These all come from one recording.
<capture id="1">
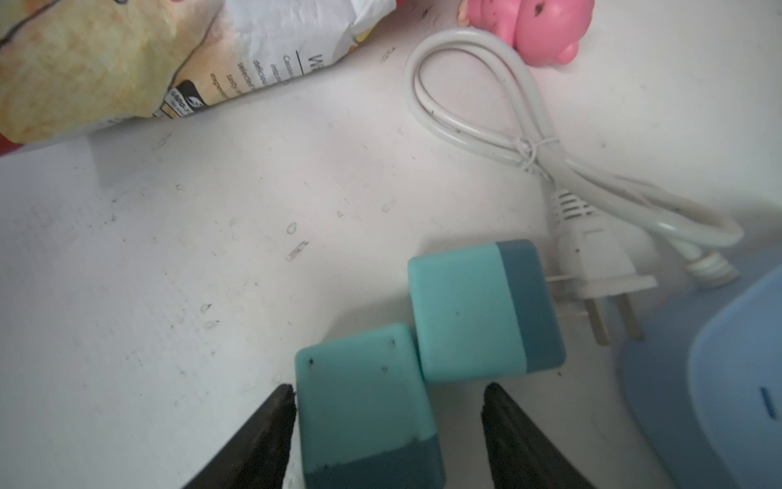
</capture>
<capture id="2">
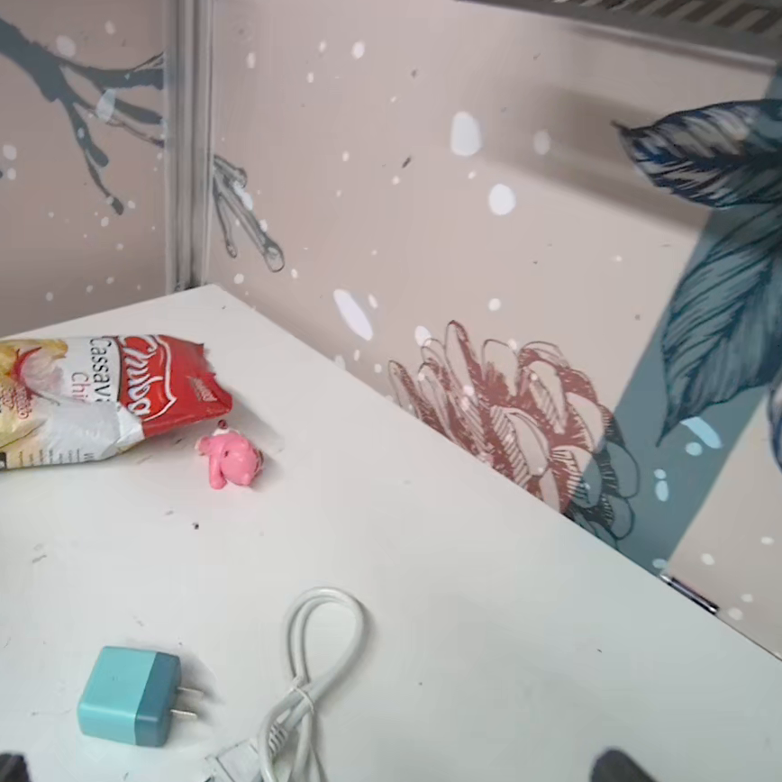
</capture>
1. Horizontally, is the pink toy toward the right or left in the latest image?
left
